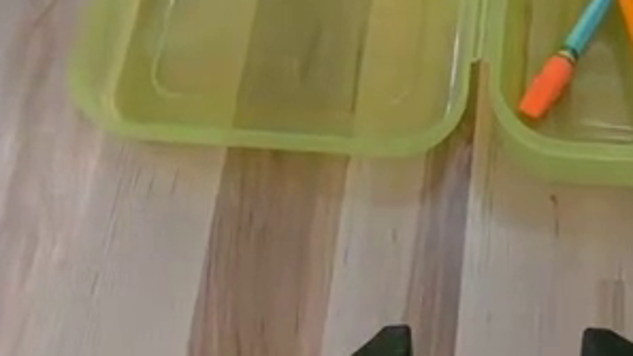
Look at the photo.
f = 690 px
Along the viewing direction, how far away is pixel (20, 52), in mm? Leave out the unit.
284
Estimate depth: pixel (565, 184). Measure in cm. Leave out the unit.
23.8
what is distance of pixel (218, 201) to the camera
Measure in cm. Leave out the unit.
25.2
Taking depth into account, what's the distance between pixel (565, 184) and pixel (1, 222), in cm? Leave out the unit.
19.6
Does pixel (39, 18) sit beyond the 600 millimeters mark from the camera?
no
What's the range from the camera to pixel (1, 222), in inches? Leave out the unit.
10.1
